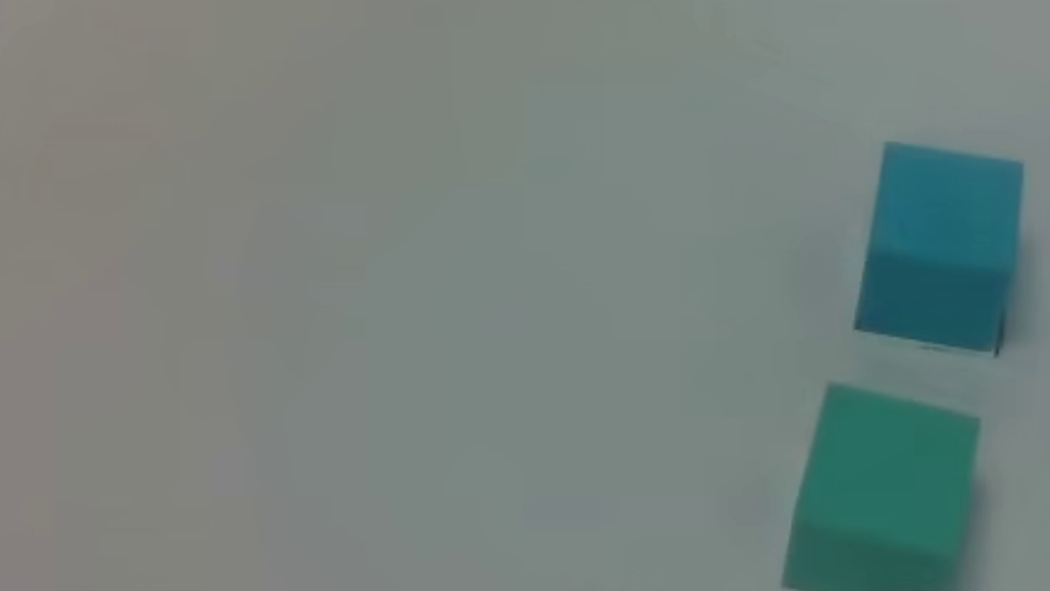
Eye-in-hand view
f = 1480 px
Input: the blue block at (948, 208) how wide
Reply in plain English.
Output: Measured across, the blue block at (948, 208) comes to 3.8 cm.
Input: Given the teal cube at (882, 514) and the blue block at (948, 208), return the one closer to the camera. Reply in plain English.
Output: In the depth comparison of the teal cube at (882, 514) and the blue block at (948, 208), the closer one is the teal cube.
Input: How far off is the blue block at (948, 208) from the teal cube at (882, 514)? Reply in plain English.
Output: The direct distance between the teal cube at (882, 514) and the blue block at (948, 208) works out to 9.4 cm.
